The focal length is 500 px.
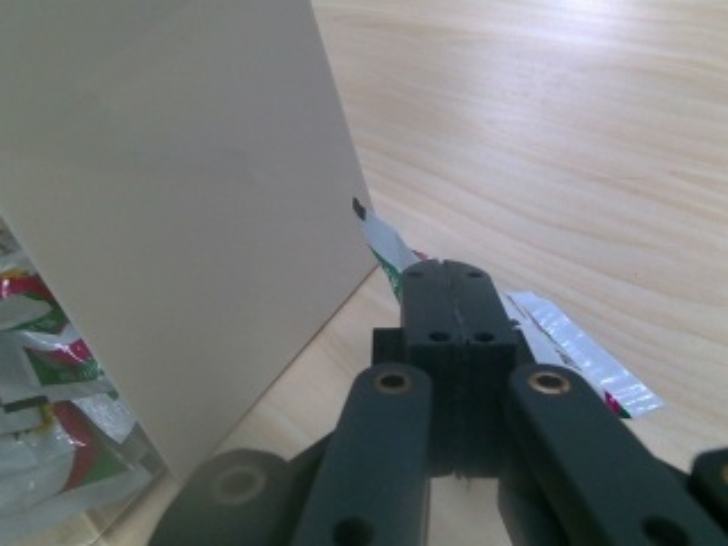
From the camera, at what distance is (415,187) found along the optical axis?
25.8 cm

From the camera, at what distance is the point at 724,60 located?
0.263 m

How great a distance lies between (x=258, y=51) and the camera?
0.452 ft

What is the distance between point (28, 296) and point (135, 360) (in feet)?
0.108

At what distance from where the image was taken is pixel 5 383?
14.9 centimetres

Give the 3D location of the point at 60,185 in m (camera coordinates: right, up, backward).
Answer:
(-0.067, 0.019, -0.114)

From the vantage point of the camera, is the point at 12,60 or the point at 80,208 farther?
the point at 80,208

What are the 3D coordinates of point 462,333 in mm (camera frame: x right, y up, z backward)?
(17, -10, -84)

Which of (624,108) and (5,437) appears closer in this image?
(5,437)

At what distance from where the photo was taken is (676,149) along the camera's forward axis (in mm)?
232

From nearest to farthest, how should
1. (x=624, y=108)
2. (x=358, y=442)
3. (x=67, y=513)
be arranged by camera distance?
1. (x=358, y=442)
2. (x=67, y=513)
3. (x=624, y=108)

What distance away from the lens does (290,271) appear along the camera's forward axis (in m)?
0.185

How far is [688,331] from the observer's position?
176 mm

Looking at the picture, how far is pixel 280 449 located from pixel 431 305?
0.119 metres

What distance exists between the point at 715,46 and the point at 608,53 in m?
0.058

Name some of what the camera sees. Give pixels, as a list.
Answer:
- single sachet (581, 351)

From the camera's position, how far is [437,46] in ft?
1.118

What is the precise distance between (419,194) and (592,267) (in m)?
0.093
